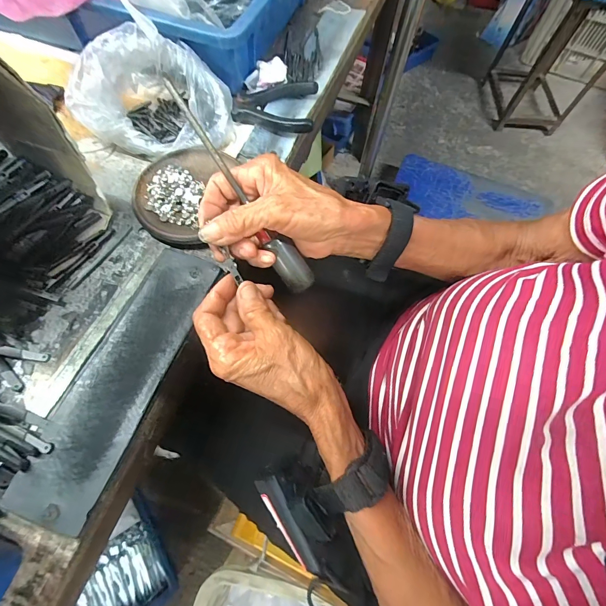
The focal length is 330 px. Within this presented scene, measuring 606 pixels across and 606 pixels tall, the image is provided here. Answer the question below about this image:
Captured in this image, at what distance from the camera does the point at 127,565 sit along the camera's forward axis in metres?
0.664

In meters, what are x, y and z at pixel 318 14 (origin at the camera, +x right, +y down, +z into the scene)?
(0.023, -0.429, 0.494)

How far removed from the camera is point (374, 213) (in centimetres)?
24.9

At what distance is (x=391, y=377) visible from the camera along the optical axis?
306 mm

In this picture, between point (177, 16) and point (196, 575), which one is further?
point (196, 575)

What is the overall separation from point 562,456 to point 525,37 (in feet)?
6.945

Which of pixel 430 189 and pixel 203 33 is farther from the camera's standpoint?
pixel 430 189

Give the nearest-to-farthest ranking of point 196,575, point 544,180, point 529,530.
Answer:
point 529,530 → point 196,575 → point 544,180

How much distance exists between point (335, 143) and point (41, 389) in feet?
3.926

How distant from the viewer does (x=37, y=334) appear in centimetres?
27.6

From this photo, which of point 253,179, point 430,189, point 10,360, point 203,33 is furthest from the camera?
point 430,189

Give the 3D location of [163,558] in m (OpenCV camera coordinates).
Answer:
(-0.283, 0.520, 0.675)

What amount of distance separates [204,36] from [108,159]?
16.3 centimetres

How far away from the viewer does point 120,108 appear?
13.62 inches

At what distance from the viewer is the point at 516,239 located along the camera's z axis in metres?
0.297

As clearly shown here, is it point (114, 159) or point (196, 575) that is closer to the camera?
point (114, 159)

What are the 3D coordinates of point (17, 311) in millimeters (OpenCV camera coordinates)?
(-233, 7, 271)

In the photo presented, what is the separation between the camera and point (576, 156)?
128.2 cm

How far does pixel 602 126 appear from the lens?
4.418ft

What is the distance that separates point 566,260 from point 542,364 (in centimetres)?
11.7

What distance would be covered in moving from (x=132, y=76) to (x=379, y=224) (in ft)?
1.002

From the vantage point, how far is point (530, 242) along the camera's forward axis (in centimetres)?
29.1

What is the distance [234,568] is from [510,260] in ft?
1.670
